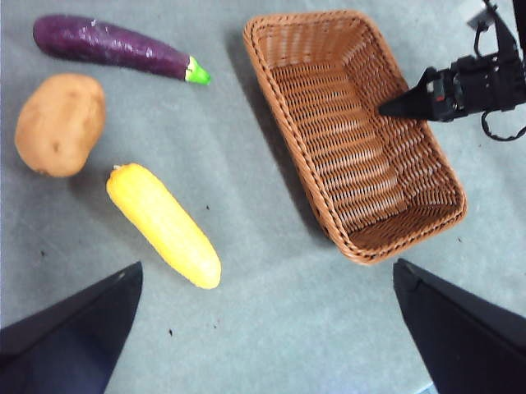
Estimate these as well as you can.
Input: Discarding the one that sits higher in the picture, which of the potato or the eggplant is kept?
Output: The potato.
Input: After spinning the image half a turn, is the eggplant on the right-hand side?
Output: Yes.
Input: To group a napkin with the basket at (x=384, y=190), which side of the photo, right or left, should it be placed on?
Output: Right.
